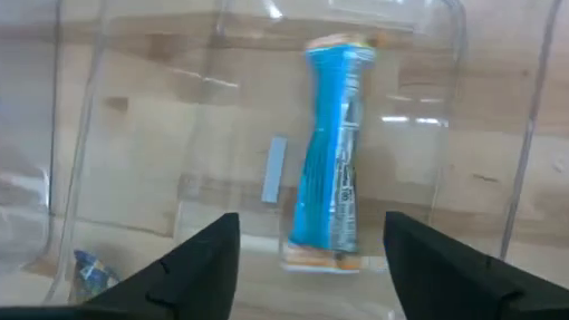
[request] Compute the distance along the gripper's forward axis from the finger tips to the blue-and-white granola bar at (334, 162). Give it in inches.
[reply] 3in.
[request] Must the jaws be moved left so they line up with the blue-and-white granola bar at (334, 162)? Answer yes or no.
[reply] No.
